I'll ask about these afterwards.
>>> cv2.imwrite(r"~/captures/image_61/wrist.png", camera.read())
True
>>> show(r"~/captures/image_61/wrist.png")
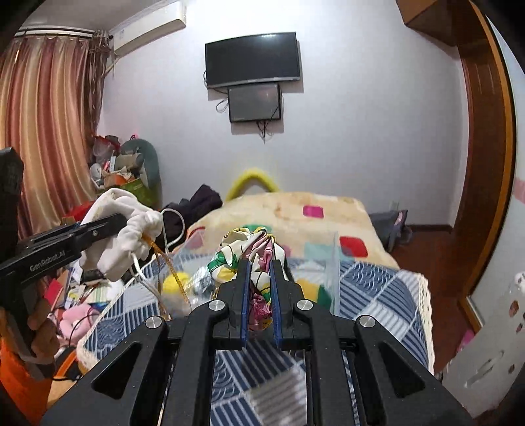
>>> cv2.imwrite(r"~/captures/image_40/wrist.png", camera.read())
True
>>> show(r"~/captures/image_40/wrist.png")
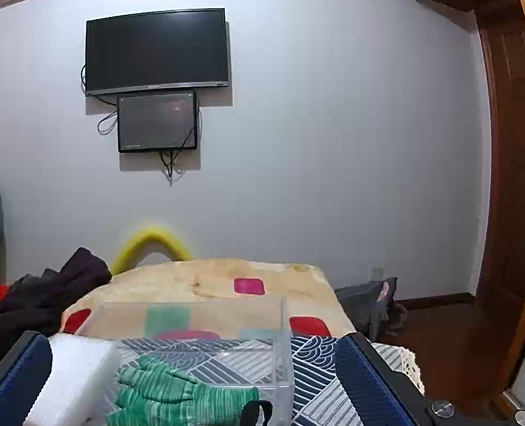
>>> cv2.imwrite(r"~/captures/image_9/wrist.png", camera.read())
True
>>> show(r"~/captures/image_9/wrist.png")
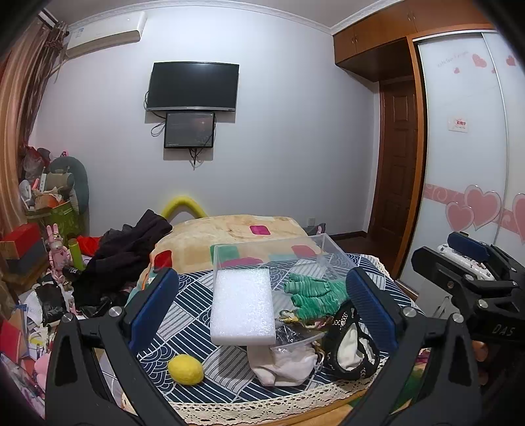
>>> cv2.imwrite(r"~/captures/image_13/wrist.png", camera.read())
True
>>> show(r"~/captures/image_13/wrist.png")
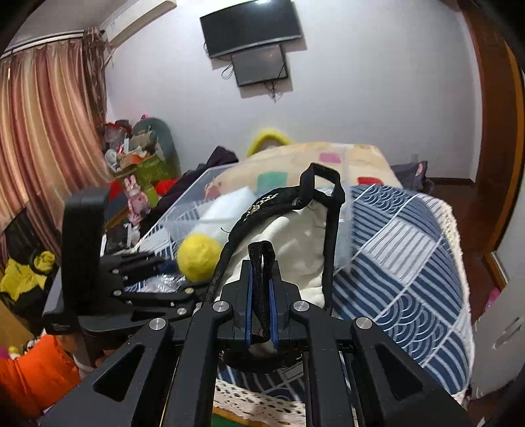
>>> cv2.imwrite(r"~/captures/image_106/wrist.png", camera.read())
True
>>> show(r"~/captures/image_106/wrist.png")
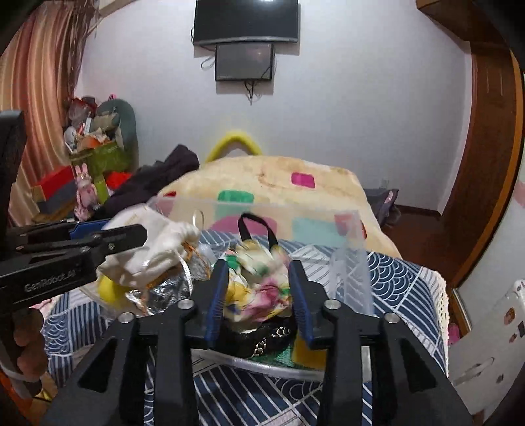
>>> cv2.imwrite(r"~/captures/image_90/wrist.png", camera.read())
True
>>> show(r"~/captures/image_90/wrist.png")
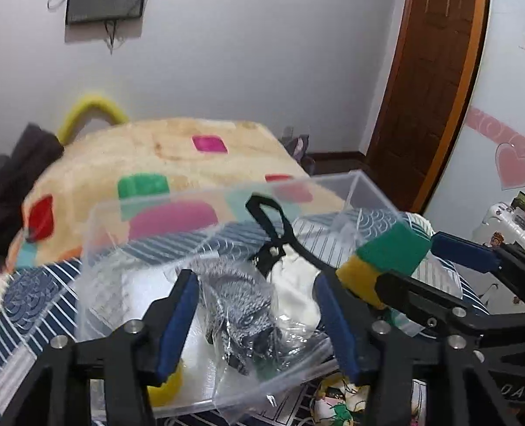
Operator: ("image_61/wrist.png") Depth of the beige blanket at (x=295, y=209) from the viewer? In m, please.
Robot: 0.83
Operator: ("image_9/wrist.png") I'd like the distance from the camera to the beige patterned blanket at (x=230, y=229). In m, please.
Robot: 0.91
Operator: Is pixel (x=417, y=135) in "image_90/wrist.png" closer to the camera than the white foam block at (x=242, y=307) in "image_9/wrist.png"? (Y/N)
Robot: N
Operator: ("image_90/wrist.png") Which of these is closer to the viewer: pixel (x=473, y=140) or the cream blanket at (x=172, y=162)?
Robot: cream blanket at (x=172, y=162)
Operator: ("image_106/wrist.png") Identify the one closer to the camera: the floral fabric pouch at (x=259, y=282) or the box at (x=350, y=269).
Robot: floral fabric pouch
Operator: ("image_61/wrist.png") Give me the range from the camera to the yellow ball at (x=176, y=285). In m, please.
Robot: 0.26
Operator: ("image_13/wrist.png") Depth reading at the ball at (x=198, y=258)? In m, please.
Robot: 0.18
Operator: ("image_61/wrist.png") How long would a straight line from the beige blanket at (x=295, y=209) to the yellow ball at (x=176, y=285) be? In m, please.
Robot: 0.65
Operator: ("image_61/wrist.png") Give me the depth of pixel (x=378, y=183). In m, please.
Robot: 1.50
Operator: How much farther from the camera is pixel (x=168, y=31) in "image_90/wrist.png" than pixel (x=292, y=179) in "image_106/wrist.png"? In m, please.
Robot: 0.38
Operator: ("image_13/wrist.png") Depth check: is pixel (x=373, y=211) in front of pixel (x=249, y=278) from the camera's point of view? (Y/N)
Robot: N
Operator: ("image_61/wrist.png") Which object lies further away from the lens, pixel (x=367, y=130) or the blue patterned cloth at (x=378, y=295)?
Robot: pixel (x=367, y=130)
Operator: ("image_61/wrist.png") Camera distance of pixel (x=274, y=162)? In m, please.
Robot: 1.59
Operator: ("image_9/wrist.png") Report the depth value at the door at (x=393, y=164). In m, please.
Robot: 1.88
